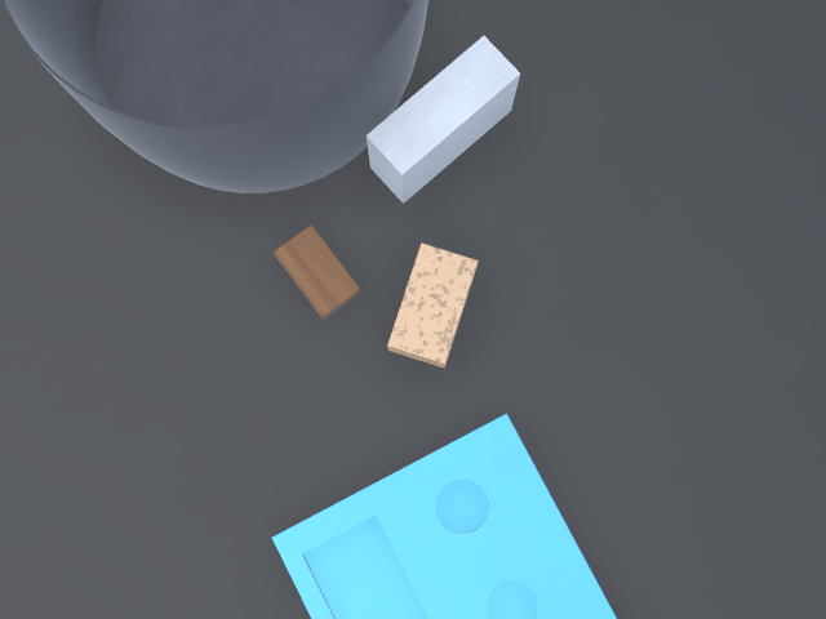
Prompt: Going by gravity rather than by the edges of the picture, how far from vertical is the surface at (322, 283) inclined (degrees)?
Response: 90 degrees

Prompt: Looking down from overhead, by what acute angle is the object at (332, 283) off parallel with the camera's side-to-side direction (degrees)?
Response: 53 degrees

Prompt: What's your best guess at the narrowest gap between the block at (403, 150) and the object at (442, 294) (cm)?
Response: 4cm

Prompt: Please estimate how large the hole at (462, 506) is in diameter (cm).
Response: 3cm

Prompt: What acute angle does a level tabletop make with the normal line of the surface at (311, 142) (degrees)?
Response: 2 degrees

